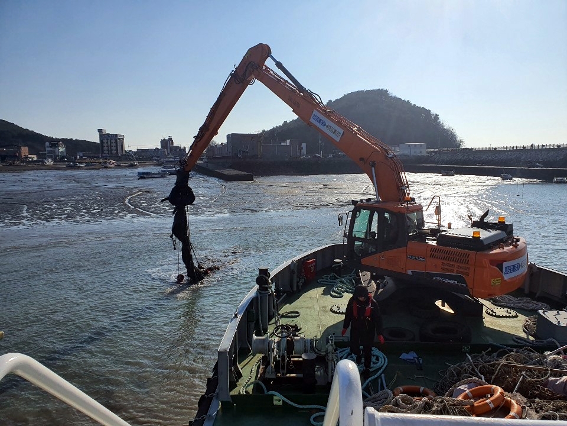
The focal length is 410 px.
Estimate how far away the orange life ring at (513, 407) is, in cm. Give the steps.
Edge pixels: (508, 396), (508, 418)
Real size ≈ 20.4 cm
Size in the image = 418 - 396 = 22 px
Distance from the camera = focal length × real size / size in the image = 410 × 20.4 / 22 = 380.2 cm
